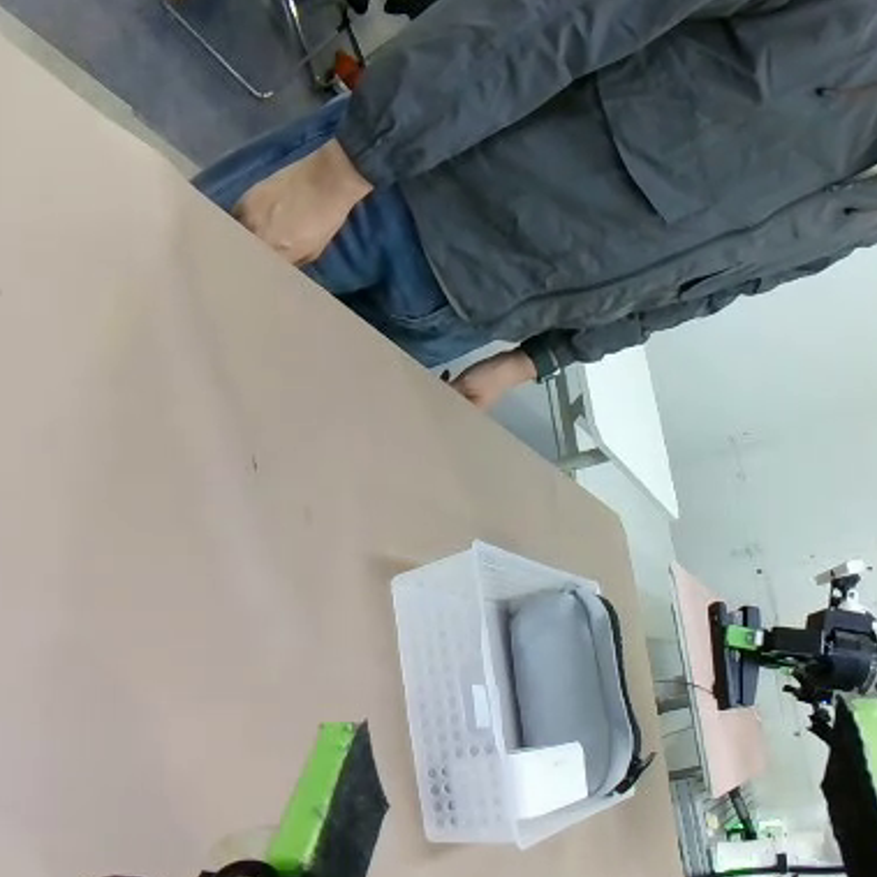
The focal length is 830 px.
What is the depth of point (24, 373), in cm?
32.6
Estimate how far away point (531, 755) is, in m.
0.570
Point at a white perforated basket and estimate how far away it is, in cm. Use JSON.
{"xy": [454, 602], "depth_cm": 57.2}
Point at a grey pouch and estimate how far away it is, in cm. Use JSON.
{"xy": [563, 630], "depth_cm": 72.3}
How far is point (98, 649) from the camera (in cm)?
33.6
